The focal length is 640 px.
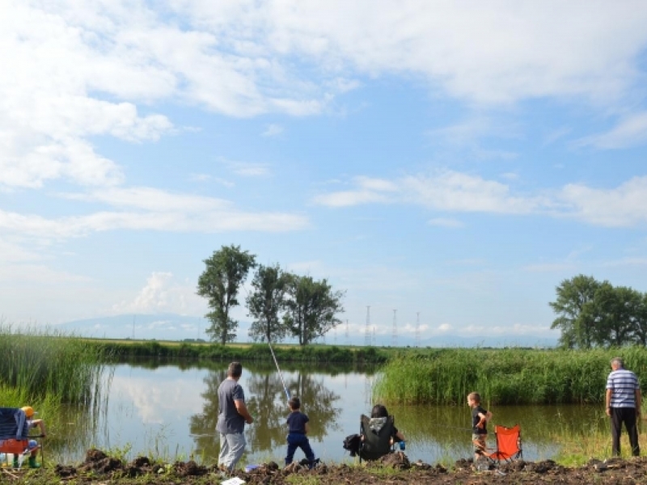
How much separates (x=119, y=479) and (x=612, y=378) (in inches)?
299

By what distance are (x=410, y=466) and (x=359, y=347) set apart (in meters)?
49.6

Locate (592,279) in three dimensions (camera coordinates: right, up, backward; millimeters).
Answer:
(26003, -3558, -61406)

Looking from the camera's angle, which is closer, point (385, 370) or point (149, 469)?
point (149, 469)

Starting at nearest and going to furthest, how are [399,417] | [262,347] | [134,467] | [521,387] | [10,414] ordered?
[134,467], [10,414], [399,417], [521,387], [262,347]

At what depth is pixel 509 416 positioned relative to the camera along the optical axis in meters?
18.7

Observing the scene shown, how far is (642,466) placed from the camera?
279 inches

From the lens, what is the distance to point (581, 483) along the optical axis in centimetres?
621

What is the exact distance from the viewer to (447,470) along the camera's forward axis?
7289 mm

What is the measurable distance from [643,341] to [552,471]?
193ft

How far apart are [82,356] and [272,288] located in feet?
154

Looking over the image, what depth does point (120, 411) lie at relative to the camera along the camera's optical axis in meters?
17.6

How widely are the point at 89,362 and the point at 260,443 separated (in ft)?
21.0

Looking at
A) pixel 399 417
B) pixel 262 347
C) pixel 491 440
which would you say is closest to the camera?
pixel 491 440

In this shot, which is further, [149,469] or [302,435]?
[302,435]

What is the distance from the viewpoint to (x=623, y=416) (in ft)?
32.4

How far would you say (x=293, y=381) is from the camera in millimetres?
31969

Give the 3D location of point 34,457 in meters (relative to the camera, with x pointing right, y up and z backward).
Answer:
(-3.56, -2.65, -7.82)

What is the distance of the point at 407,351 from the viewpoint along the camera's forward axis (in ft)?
87.4

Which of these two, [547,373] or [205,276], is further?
[205,276]

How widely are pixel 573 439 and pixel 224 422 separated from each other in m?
8.77

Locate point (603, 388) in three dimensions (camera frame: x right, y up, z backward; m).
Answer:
(10.11, -5.27, -22.91)

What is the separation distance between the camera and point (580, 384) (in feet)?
74.4
